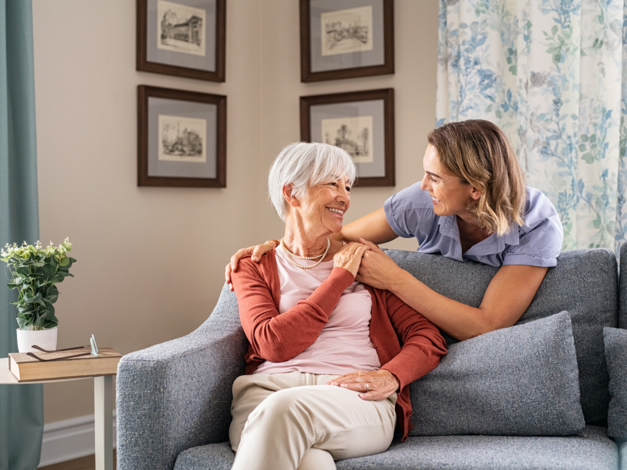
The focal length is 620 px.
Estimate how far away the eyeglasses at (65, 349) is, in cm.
195.9
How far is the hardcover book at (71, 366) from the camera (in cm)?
185.3
